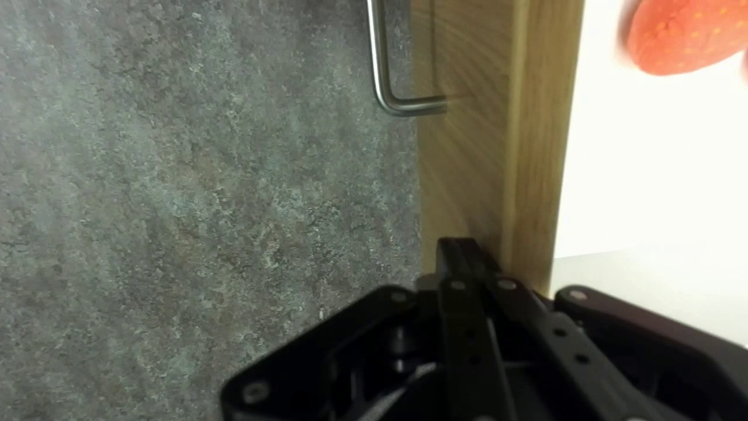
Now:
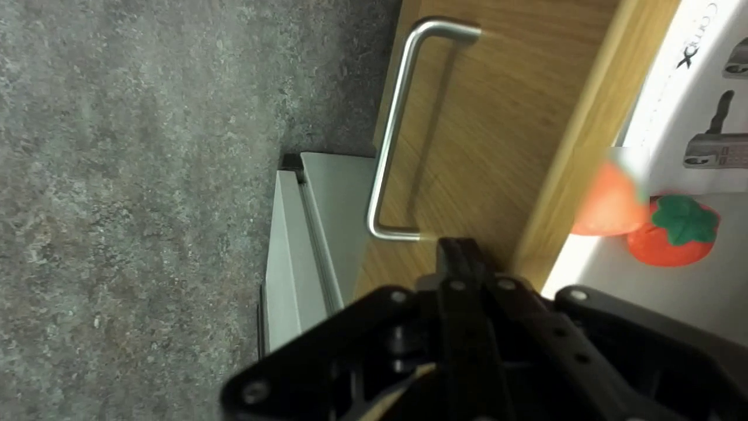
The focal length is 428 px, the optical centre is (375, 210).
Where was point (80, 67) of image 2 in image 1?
[290, 87]
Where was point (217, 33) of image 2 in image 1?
[397, 23]
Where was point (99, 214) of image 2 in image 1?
[317, 216]
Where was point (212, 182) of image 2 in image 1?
[406, 167]
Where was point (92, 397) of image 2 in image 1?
hidden
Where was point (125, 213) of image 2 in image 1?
[337, 211]
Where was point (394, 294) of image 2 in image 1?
on the gripper
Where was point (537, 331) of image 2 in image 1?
on the gripper
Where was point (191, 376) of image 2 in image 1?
hidden
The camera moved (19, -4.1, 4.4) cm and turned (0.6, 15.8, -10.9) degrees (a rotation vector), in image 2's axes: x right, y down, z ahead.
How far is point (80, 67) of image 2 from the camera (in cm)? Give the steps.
In image 1: (290, 87)
Lens distortion: small
Corrected for the turn = (290, 87) rotated by (-0.6, -15.8, 10.9) degrees = (186, 54)
Disparity in x = 186 - 80 = 106 px
Pixels from centre = 186 - 375 = -189 px
Depth = (focal length * move right - pixels from centre * move ahead) / disparity = (428 * 19 - (-189) * 4.4) / 106 = (8132 - (-831.6)) / 106 = 8963.6 / 106 = 84.6 cm
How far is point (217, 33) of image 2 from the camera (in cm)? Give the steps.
In image 1: (397, 23)
Lens distortion: small
Corrected for the turn = (397, 23) rotated by (-0.6, -15.8, 10.9) degrees = (314, 22)
Disparity in x = 314 - 217 = 97 px
Pixels from centre = 314 - 375 = -61 px
Depth = (focal length * move right - pixels from centre * move ahead) / disparity = (428 * 19 - (-61) * 4.4) / 97 = (8132 - (-268.4)) / 97 = 8400.4 / 97 = 86.6 cm
